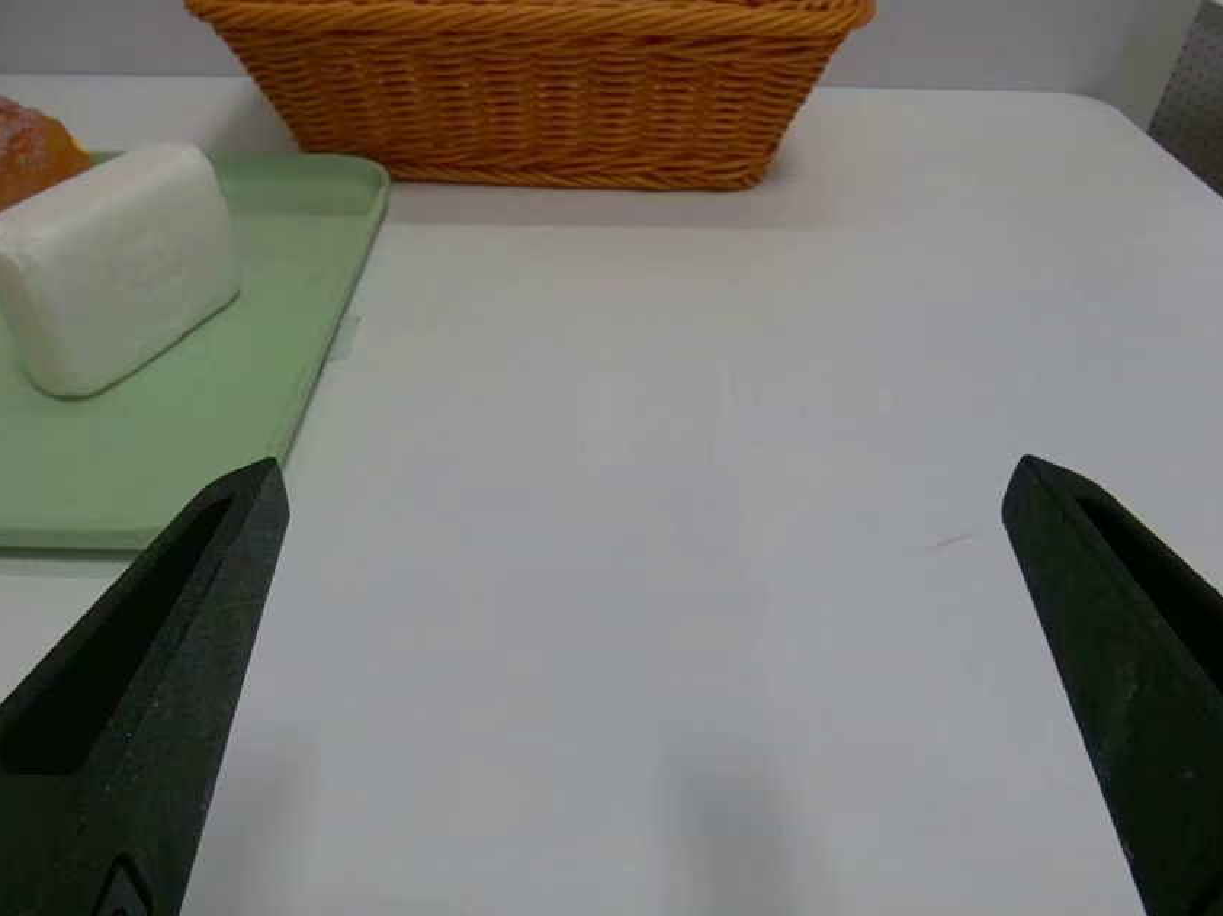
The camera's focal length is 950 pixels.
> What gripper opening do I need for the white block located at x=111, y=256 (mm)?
approx. 85 mm
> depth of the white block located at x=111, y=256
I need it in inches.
approx. 11.9 in
